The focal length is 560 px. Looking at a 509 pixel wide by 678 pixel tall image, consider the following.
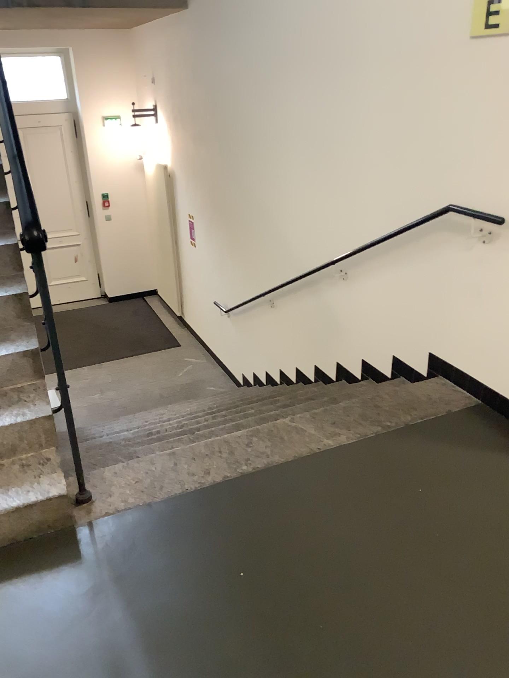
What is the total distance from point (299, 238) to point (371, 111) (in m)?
1.20

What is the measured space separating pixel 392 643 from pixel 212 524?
719 mm

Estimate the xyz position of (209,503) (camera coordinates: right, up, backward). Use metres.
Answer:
(-0.17, -0.65, -2.12)

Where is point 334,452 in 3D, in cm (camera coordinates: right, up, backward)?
(34, -52, -240)

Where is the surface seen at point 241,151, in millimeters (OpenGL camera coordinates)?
(-103, 1529, -4754)

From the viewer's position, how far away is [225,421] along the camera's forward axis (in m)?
3.10

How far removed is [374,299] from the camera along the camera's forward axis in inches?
134

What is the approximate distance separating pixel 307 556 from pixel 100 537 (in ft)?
2.37

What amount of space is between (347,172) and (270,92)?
1.17m

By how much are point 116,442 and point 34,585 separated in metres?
1.16

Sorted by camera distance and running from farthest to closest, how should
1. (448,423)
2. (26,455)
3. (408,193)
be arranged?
(408,193) > (448,423) > (26,455)

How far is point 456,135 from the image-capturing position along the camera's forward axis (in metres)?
2.52

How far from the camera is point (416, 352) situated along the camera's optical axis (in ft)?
10.2

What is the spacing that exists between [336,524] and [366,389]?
1131 millimetres

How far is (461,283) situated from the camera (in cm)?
268

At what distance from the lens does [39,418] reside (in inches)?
86.7

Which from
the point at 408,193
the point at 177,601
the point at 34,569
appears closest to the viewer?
the point at 177,601

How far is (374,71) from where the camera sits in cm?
297

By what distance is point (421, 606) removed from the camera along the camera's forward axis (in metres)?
1.68

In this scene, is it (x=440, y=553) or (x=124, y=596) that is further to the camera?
(x=440, y=553)

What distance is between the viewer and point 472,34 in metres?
2.33

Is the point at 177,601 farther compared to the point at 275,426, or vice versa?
the point at 275,426

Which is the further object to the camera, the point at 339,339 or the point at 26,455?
the point at 339,339
